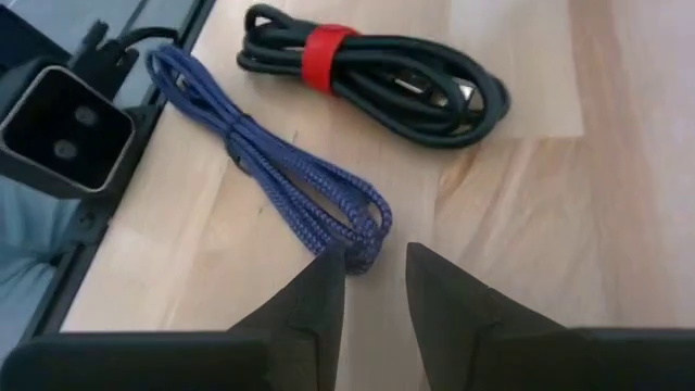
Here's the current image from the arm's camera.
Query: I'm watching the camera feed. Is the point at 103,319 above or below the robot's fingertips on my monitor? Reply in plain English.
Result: The point at 103,319 appears below the robot's fingertips in the picture.
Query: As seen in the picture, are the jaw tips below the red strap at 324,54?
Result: Yes.
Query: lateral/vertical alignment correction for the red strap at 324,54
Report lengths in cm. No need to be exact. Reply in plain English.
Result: To center the red strap at 324,54 on the tool axis, the gripper moves 2 centimeters left and 6 centimeters up.
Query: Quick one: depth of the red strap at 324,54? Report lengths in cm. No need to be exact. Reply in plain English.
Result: Along the camera's viewing axis, the red strap at 324,54 is 13 centimeters out.
